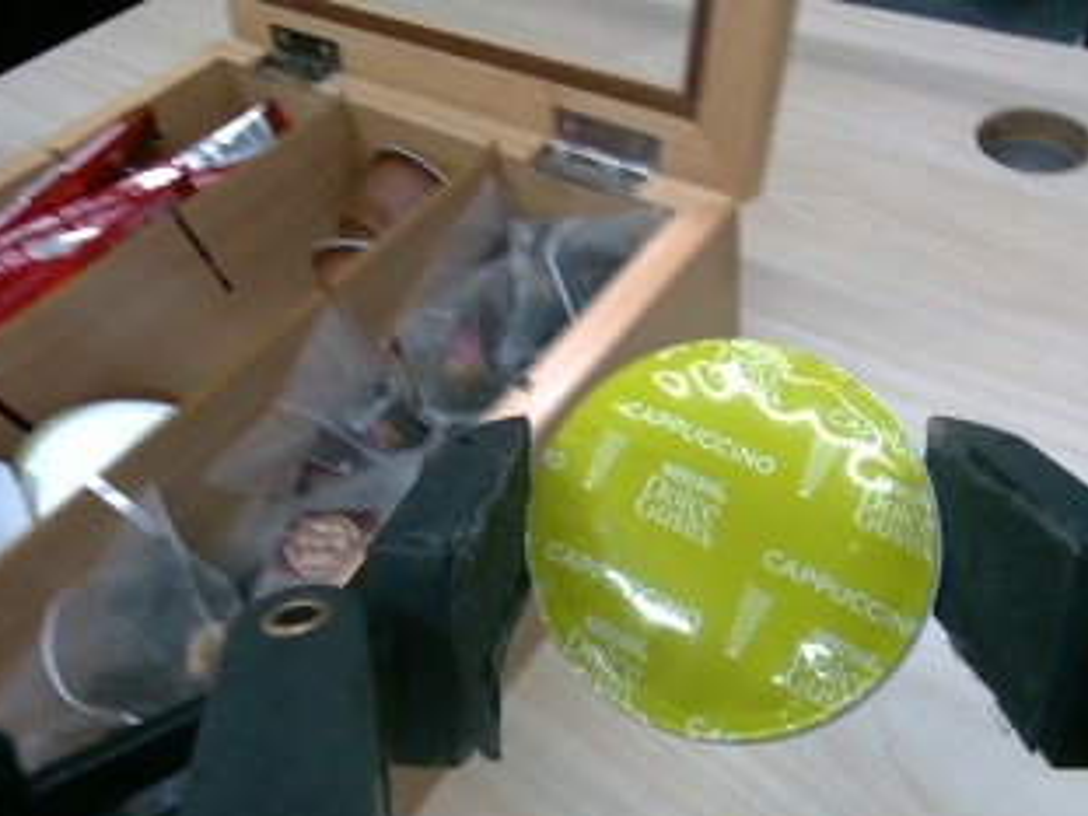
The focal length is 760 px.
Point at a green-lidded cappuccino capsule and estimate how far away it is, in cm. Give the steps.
Pixel: (736, 520)
Edges: (530, 541), (939, 541)
Span in the image = 939 − 530 = 409 px
Actual span ≈ 4.5 cm
Distance from the camera = focal length × actual span / span in the image = 760 × 4.5 / 409 = 8.4 cm
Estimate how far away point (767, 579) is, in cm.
8.1
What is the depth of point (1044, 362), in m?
0.258
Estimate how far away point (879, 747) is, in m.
0.190
